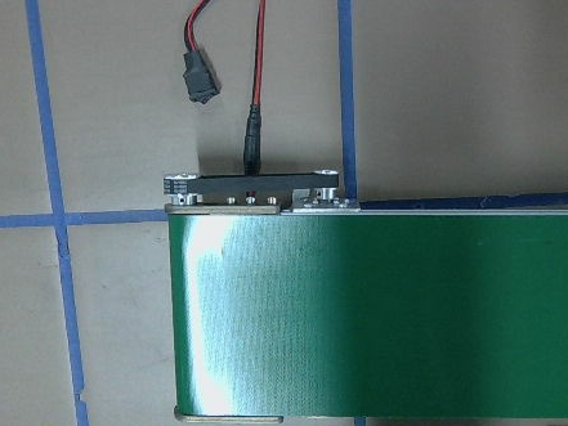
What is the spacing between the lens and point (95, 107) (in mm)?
483

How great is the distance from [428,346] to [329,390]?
0.255 ft

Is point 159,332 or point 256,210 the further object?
point 159,332

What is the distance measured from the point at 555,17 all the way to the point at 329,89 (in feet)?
0.59

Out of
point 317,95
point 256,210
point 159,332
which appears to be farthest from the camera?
point 159,332

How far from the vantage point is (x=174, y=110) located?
0.48 meters

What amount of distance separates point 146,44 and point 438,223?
262mm

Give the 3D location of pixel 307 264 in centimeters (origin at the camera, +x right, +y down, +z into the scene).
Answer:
(1.6, 3.6, 41.6)

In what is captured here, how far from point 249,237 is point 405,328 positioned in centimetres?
12.7

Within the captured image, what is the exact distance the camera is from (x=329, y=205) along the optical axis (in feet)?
1.42

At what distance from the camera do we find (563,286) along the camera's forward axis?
15.90 inches

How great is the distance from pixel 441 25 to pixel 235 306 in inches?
10.35

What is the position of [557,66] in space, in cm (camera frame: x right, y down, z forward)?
(21.0, -11.3, 45.4)

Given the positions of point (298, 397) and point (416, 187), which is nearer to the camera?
point (298, 397)

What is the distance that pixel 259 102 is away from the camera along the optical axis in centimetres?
47.2

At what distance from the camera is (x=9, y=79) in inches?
19.07

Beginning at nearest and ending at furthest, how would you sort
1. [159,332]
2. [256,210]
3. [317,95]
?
[256,210]
[317,95]
[159,332]

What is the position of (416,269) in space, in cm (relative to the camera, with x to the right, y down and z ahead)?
(9.2, 3.9, 41.1)

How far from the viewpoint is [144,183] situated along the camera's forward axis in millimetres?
490

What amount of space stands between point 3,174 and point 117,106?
0.11 m

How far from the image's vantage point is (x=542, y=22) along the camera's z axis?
1.475 feet

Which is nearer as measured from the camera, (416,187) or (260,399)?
(260,399)

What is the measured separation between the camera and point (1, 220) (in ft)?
1.65
